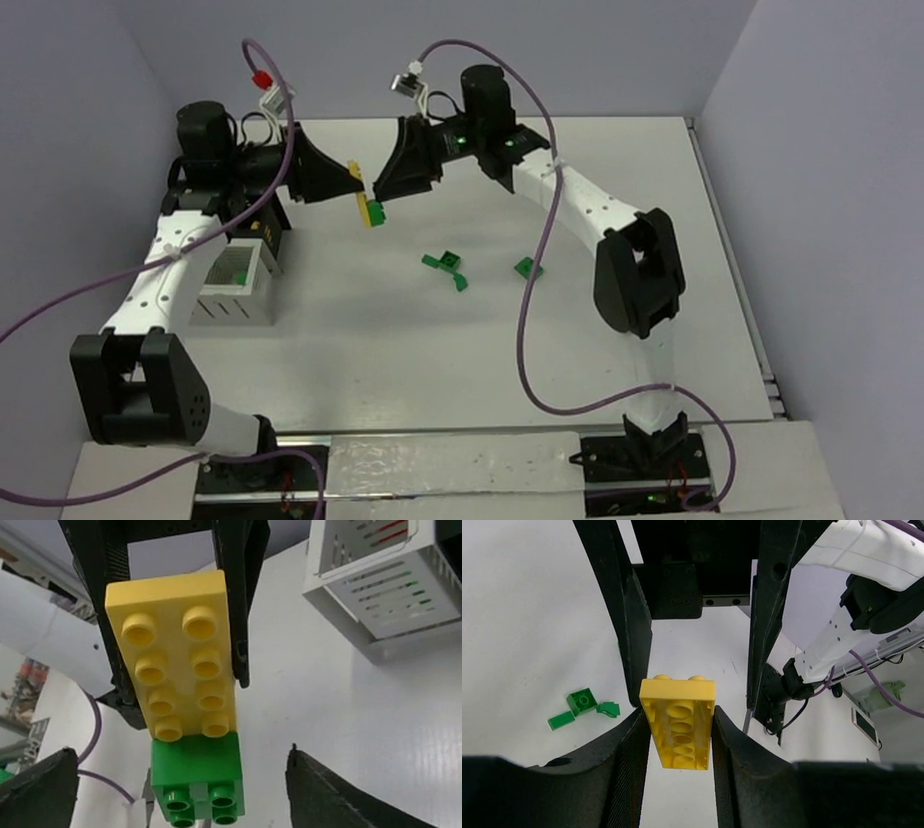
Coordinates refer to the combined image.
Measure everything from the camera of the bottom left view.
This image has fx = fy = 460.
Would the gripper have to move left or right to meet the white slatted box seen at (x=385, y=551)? right
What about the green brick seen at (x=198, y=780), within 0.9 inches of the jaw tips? yes
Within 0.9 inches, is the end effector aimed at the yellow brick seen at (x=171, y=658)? no
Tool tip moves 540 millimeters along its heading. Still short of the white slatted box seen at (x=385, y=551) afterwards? no
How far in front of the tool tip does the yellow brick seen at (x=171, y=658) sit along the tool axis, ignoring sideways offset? approximately 0.4 inches
